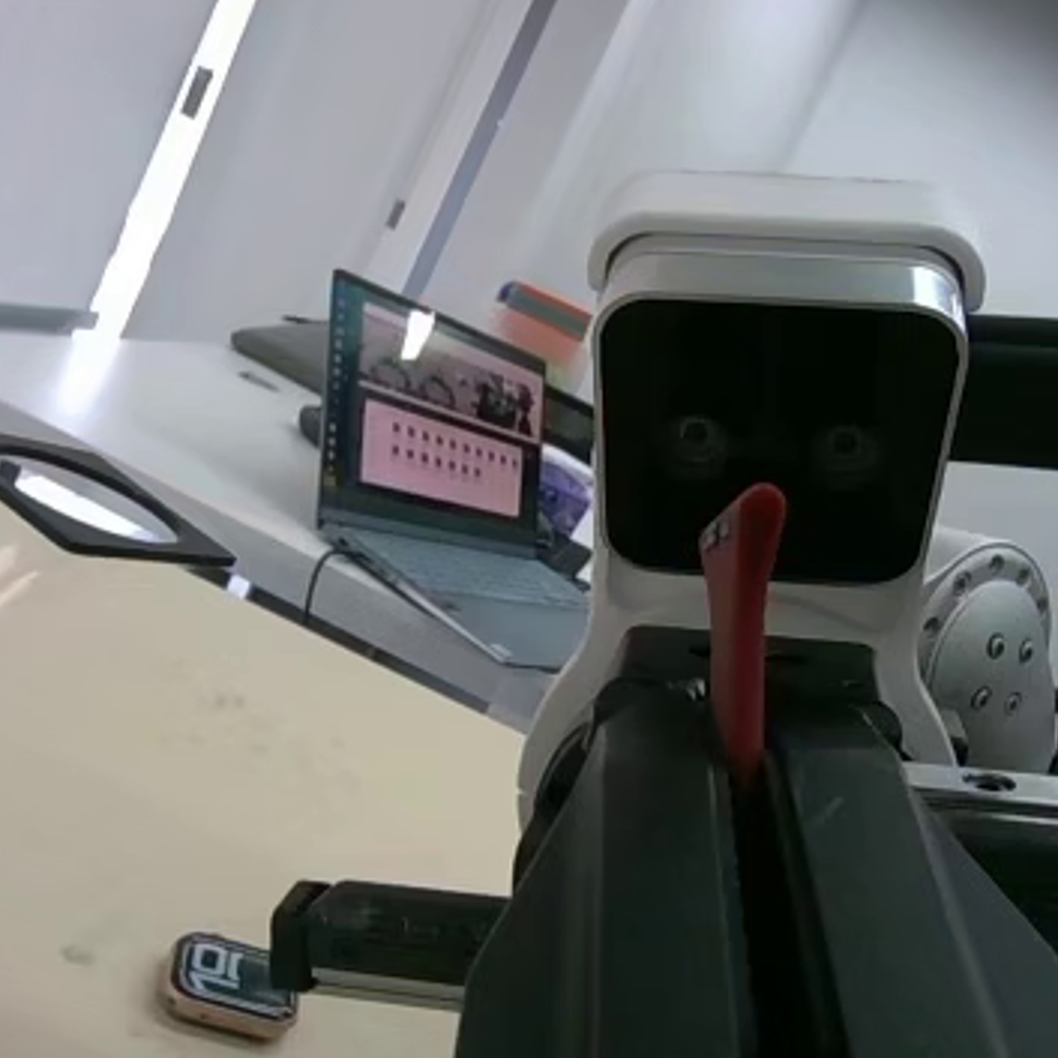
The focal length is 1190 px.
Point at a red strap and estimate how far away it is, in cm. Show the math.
Pixel: (741, 543)
Edge pixels: (722, 748), (747, 489)
Apparent size = √((747 - 722)² + (748 - 489)²) = 260 px
Actual size ≈ 1.8 cm
Distance = focal length · actual size / apparent size = 1190 · 1.8 / 260 = 8.2 cm
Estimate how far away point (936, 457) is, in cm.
14.0
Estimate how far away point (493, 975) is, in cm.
6.8
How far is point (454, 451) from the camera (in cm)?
109.2
